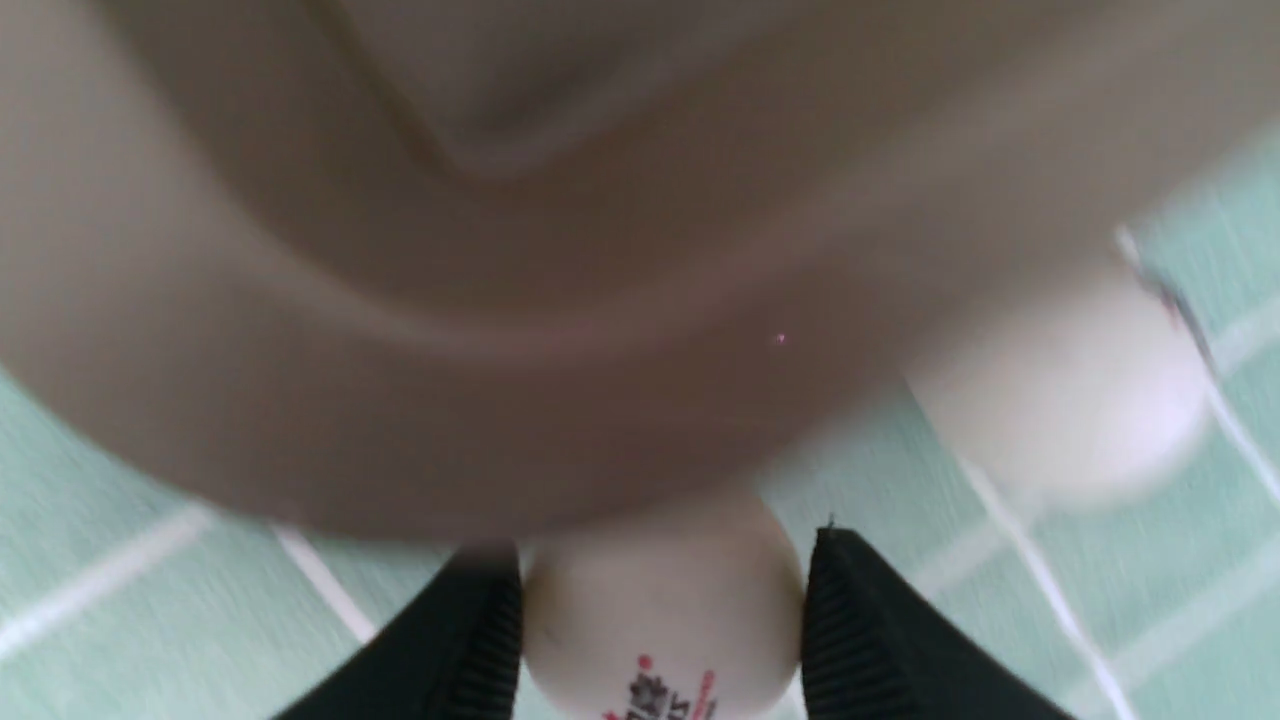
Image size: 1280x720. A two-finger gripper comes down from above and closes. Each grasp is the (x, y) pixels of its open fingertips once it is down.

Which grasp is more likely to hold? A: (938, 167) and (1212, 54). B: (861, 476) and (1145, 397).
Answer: B

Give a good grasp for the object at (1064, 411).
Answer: [[991, 552], [1004, 204]]

